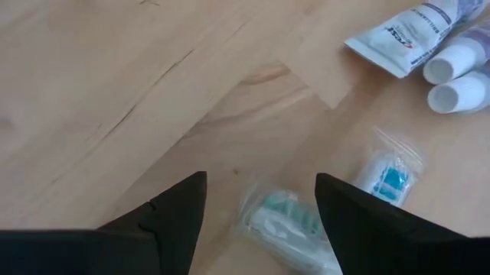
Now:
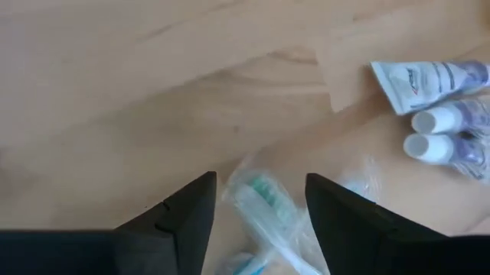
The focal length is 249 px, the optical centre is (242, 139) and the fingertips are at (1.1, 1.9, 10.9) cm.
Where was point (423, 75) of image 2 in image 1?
[407, 26]
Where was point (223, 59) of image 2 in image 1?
[198, 108]
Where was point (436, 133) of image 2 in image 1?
[459, 75]
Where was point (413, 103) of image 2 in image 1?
[412, 59]
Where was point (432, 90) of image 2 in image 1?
[428, 35]
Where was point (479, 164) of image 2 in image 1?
out of view
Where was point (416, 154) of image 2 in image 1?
[449, 108]
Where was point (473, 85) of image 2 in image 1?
[474, 7]
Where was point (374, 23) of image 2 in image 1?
[328, 6]
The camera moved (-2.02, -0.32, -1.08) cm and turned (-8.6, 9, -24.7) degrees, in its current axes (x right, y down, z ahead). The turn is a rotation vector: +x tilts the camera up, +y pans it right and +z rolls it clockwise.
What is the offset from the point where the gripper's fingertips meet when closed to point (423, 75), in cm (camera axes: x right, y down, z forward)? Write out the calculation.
In image 1: (407, 26)
Lens distortion: small
Without the rotation = (407, 26) rotated by (8.6, -9, 24.7) degrees = (401, 63)
Shift in x = 401 - 423 = -22 px
Pixels from centre = 401 - 242 = 159 px
Depth = (focal length * move right - pixels from centre * move ahead) / shift = (249 * (-2.02) - 159 * (-1.08)) / (-22) = (-502.98 - (-171.72)) / (-22) = -331.26 / (-22) = 15.1 cm
Right of the camera = (x - centre x) * depth / focal length = (423 - 242) * 15.1 / 249 = 11.0 cm
Down from the camera = (y - centre y) * depth / focal length = (75 - 139) * 15.1 / 249 = -3.9 cm
Offset = (right, down, depth) - fingertips = (11.0, -3.9, 15.1) - (1.1, 1.9, 10.9) = (9.9, -5.8, 4.2) cm
If I closed now, would that point be between the fingertips? no
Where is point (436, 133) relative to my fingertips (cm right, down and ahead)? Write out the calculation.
In image 1: (459, 75)
Lens distortion: small
Without the rotation = (459, 75) rotated by (8.6, -9, 24.7) degrees = (415, 126)
Shift in x = 415 - 436 = -21 px
Pixels from centre = 415 - 242 = 173 px
Depth = (focal length * move right - pixels from centre * move ahead) / shift = (249 * (-2.02) - 173 * (-1.08)) / (-21) = (-502.98 - (-186.84)) / (-21) = -316.14 / (-21) = 15.1 cm
Right of the camera: about 12.0 cm
Down from the camera: about -0.4 cm
Offset = (right, down, depth) - fingertips = (12.0, -0.4, 15.1) - (1.1, 1.9, 10.9) = (10.9, -2.3, 4.2) cm
If I closed now, would that point be between the fingertips? no
